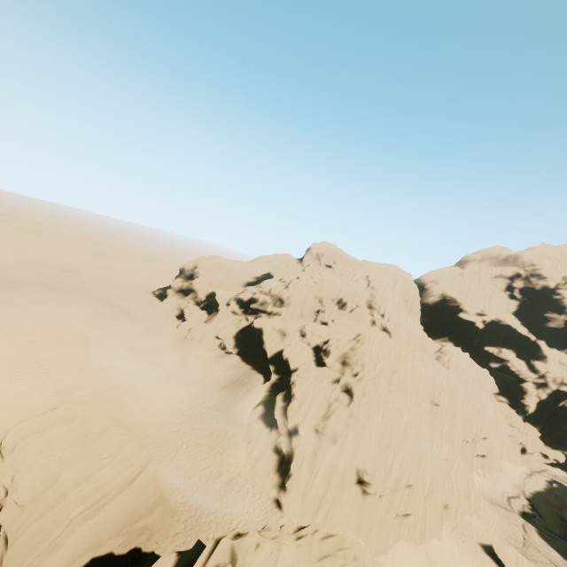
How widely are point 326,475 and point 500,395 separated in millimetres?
50746

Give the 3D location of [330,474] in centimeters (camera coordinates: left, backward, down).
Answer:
(-402, -2448, 1649)

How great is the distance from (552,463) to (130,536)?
71303 mm

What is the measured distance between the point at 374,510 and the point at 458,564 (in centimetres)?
1049

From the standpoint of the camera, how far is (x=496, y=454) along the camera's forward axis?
45.8 m

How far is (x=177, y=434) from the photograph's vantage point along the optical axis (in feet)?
90.3

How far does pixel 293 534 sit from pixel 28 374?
25933mm

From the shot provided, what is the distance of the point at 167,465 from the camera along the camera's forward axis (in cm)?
2402

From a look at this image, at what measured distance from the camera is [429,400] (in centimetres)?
4022

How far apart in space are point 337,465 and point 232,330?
3346 cm

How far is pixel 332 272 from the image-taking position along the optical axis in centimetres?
6406

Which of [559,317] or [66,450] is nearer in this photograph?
[66,450]

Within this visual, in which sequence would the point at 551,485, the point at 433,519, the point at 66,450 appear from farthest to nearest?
the point at 551,485 > the point at 433,519 > the point at 66,450

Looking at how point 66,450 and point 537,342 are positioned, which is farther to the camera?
point 537,342

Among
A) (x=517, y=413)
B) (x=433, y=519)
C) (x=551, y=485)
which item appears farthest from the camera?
(x=517, y=413)

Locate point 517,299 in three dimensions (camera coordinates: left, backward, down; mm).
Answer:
(-52848, -63938, 3696)

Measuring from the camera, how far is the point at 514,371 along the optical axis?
5650cm

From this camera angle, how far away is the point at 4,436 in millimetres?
16234

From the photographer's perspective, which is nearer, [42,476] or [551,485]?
[42,476]

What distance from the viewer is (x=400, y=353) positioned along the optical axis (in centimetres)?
4209

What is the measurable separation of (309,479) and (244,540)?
16571 mm

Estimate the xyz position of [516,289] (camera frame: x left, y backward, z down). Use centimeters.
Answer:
(-5316, -6456, 131)

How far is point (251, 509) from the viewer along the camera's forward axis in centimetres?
2228
